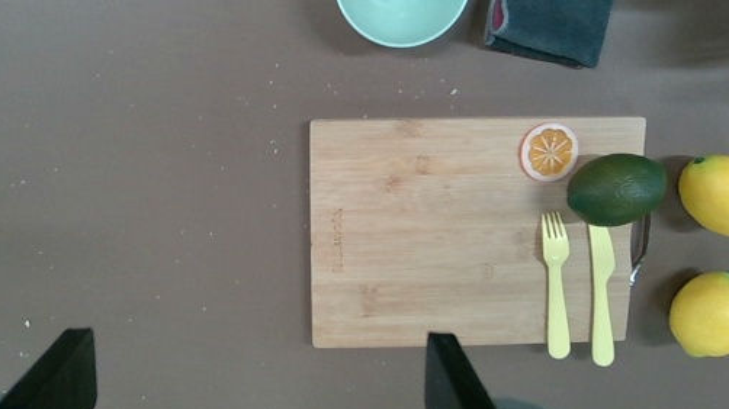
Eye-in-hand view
Only counting the approach direction, the wooden cutting board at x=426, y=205 is forward of the fingertip plane by 15.2 inches.
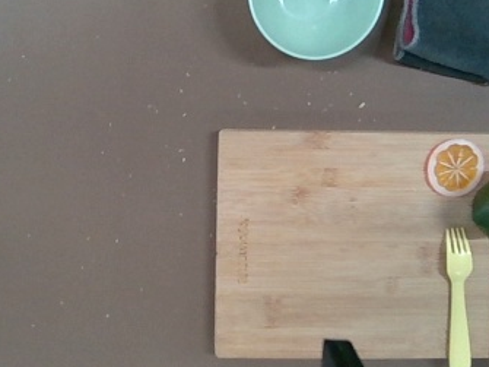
Only counting the approach direction, the wooden cutting board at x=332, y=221 is forward of the fingertip plane by 15.5 inches.
